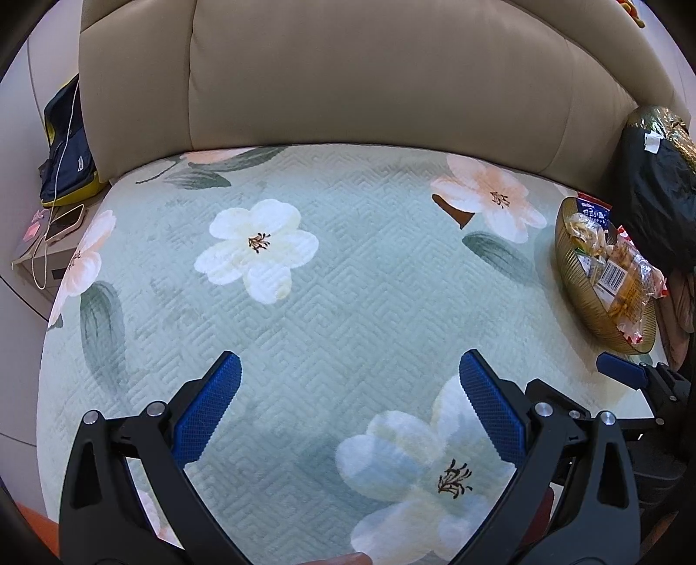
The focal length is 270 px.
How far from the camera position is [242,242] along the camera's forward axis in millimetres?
277

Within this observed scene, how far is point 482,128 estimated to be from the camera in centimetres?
35.3

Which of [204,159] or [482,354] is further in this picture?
[204,159]

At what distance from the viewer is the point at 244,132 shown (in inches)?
13.57

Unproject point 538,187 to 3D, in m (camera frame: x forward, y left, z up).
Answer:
(0.409, -0.376, 0.182)

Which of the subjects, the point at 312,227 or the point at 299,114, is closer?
the point at 312,227

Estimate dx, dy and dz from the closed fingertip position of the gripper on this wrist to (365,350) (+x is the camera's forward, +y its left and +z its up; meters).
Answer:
(0.097, -0.015, -0.027)

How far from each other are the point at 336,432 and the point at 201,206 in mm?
304

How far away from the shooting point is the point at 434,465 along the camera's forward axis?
0.18 metres

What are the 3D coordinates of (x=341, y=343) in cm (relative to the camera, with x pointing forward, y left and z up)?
(23.0, 0.6, -5.6)

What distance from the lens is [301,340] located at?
228 mm

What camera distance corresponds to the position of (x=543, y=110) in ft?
1.01

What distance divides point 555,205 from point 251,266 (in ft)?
1.77

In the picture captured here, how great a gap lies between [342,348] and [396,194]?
21.9cm

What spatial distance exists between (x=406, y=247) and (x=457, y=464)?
232 mm

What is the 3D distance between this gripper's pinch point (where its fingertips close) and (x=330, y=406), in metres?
0.10

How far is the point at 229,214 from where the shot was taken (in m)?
0.30

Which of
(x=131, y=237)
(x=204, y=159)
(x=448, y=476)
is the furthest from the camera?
(x=204, y=159)

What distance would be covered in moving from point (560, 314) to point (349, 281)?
0.899ft

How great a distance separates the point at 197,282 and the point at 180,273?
26 millimetres

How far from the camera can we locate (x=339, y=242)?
0.949ft

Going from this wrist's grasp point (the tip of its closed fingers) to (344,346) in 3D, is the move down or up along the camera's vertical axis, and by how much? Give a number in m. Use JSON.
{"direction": "down", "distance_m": 0.023}

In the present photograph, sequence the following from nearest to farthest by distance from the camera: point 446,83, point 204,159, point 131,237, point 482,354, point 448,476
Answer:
point 448,476 → point 482,354 → point 131,237 → point 446,83 → point 204,159

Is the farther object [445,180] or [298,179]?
[445,180]

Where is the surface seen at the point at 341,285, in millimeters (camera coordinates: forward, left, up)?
(261, 6, -5)

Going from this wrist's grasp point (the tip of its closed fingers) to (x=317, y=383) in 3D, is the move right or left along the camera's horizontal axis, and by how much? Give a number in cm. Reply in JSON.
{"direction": "left", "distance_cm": 2.5}

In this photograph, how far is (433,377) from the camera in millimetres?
219
